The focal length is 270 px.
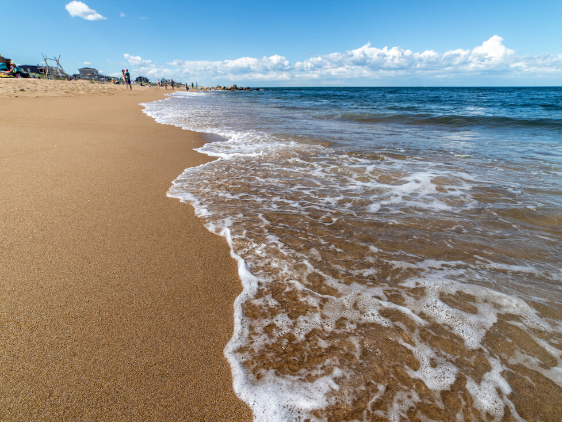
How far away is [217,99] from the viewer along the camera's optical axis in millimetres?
32936

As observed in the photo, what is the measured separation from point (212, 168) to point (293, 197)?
2213 mm

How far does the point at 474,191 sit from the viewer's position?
4448 millimetres

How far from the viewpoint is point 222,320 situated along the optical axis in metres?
2.05

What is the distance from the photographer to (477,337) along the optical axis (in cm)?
187

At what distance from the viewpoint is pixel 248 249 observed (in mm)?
2907

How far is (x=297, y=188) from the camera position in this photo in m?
4.64

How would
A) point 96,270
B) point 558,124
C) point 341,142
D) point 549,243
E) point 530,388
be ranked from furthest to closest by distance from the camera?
point 558,124 → point 341,142 → point 549,243 → point 96,270 → point 530,388

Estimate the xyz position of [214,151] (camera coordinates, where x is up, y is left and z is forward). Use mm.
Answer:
(1582, 1728, 7115)

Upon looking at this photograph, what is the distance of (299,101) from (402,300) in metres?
31.7

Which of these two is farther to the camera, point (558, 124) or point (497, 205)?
point (558, 124)

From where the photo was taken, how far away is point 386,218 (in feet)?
11.6

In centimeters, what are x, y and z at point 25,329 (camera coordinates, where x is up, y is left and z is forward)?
(-78, 167, 183)

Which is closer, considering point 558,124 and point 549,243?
point 549,243

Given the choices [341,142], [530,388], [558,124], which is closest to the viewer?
[530,388]

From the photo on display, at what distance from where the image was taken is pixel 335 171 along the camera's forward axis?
18.1 ft

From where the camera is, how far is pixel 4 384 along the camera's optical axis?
1500mm

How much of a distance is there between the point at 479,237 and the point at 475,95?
50.6m

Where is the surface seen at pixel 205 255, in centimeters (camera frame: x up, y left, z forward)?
(-45, 77, 278)

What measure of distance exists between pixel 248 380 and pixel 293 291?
0.84 metres

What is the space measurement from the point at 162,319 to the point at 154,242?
44.1 inches

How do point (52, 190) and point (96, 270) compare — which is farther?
point (52, 190)

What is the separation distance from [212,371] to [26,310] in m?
1.44
